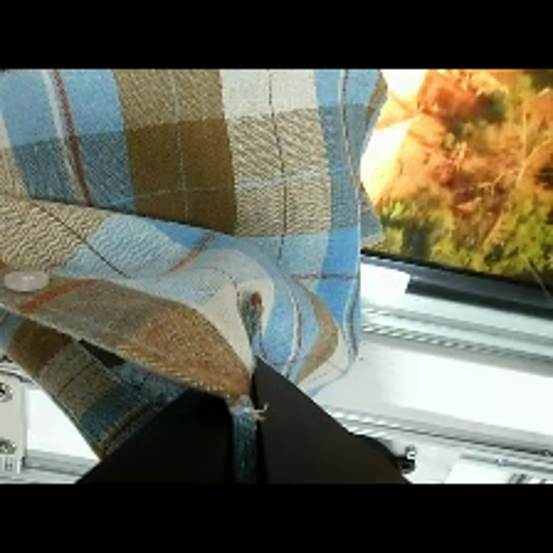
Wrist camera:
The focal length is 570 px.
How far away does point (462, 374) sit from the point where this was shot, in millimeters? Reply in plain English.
Along the camera's viewing axis, point (462, 374) is 449 millimeters out.

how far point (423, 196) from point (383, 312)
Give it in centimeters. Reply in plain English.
As the crow flies, point (423, 196) to point (383, 312) is 9.4 centimeters.

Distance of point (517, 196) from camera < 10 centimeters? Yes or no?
No

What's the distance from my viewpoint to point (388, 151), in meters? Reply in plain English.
The camera is separated from point (388, 151) by 0.351 meters.

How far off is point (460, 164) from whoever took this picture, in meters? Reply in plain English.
Along the camera's viewing axis, point (460, 164) is 0.354 meters out.

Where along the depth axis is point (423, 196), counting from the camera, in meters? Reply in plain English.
Measured from the camera, point (423, 196) is 0.367 meters away.

